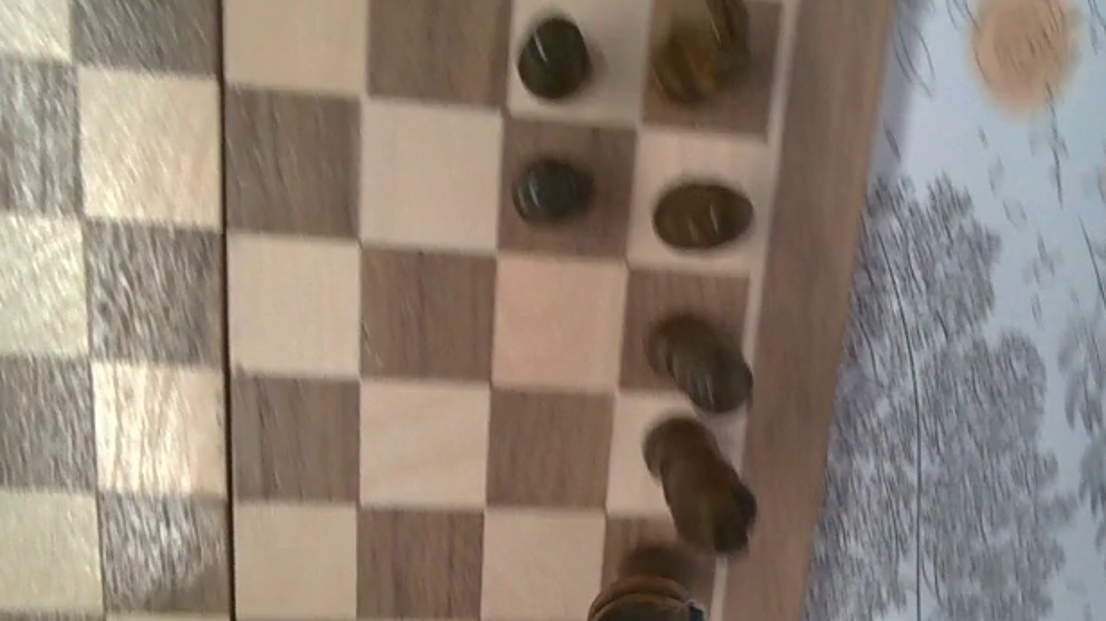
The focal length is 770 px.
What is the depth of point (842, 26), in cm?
17.5
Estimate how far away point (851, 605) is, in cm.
23.7
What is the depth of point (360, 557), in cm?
18.7
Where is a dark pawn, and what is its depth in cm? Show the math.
Position in the image: (556, 186)
Endpoints: (553, 159), (553, 222)
Size in pixels = 222 - 159 = 63 px
Real size ≈ 1.3 cm
Distance from the camera = focal length × real size / size in pixels = 770 × 1.3 / 63 = 15.9 cm
